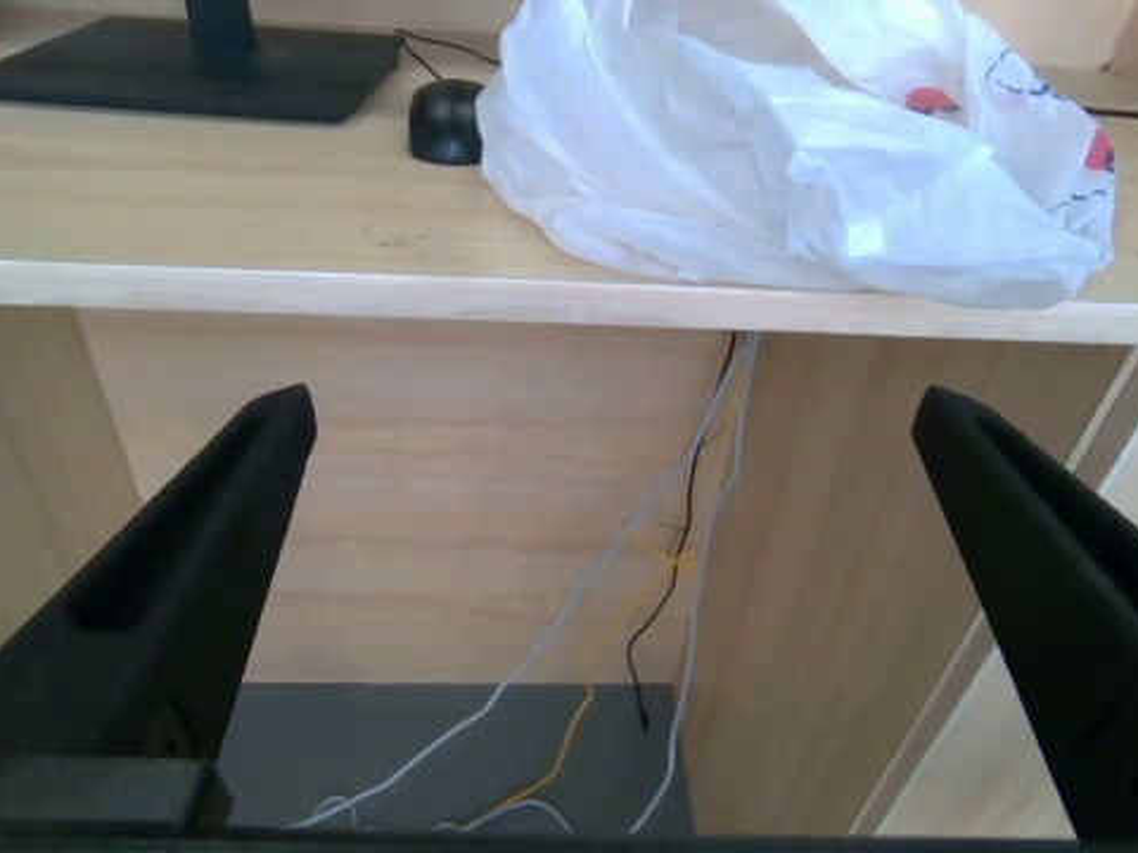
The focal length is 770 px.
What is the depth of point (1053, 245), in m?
0.23
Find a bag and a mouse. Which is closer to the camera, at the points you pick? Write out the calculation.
Bag: at (802, 143), depth ≈ 21.3 cm
Mouse: at (439, 119), depth ≈ 41.4 cm
Compare the depths: 21.3 < 41.4
Answer: bag
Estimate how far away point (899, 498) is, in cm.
55.3
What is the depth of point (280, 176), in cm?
39.0
